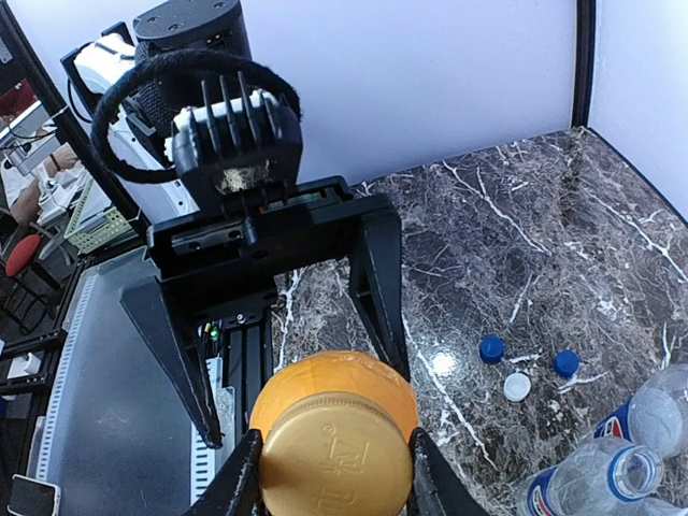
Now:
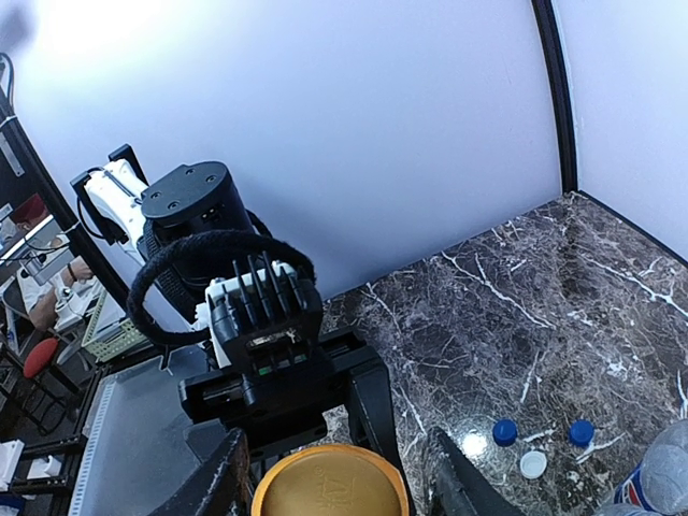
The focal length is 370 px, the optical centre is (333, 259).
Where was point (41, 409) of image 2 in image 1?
[23, 308]
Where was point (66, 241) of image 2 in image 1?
[52, 129]
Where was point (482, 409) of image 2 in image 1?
[470, 322]
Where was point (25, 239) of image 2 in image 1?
[9, 127]
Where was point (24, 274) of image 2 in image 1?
[7, 165]
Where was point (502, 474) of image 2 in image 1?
[485, 392]
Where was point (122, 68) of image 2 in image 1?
out of view
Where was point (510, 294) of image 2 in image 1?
[508, 212]
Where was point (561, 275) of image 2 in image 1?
[562, 204]
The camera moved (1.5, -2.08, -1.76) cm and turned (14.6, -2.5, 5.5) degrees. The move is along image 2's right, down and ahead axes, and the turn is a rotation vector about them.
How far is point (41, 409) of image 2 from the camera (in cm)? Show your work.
Match in image 1: (23, 308)
Lens distortion: too large to triangulate
Estimated depth ≈ 207.8 cm
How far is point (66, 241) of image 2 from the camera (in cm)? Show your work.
Match in image 1: (52, 129)
Lens distortion: too large to triangulate
Estimated depth ≈ 69.7 cm
